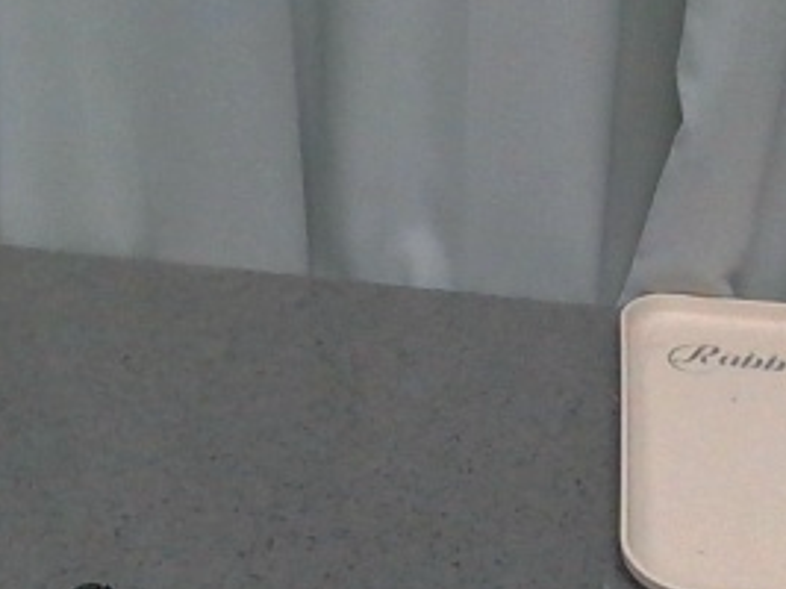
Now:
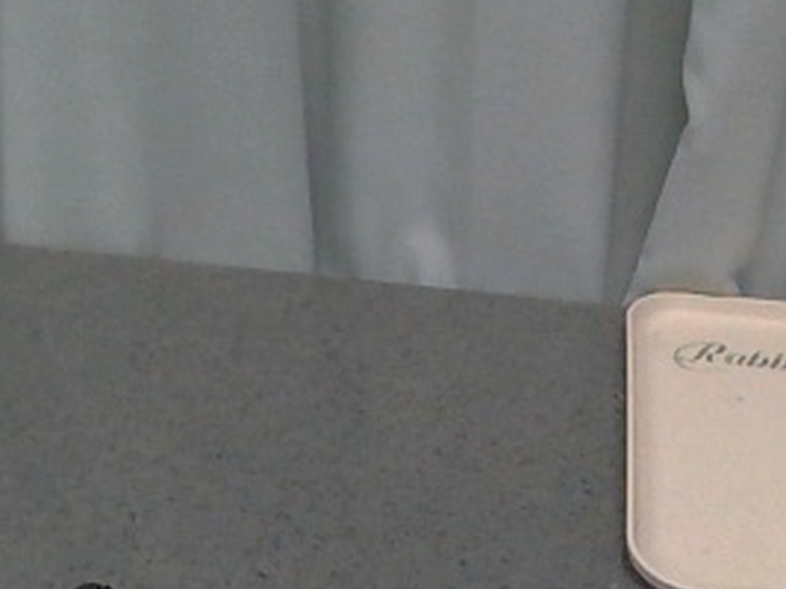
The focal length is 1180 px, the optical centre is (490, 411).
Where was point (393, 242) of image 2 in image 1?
[387, 244]
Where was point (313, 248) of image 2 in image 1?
[307, 250]
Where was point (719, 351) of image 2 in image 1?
[713, 353]
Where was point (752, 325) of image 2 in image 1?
[746, 326]
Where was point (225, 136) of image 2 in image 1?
[219, 138]
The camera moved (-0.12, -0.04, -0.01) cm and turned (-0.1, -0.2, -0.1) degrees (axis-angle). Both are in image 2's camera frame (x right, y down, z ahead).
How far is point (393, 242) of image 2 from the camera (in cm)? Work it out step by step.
Same point in image 1: (387, 244)
Lens distortion: small
Corrected for the turn = (387, 244) rotated by (0.1, 0.2, 0.1) degrees = (391, 242)
Shift in x = 391 - 393 = -2 px, too small to triangulate
Estimated depth ≈ 72.9 cm
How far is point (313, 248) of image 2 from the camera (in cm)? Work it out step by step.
Same point in image 1: (307, 250)
Lens distortion: small
Corrected for the turn = (307, 250) rotated by (0.1, 0.2, 0.1) degrees = (311, 248)
Shift in x = 311 - 313 = -2 px, too small to triangulate
Estimated depth ≈ 74.4 cm
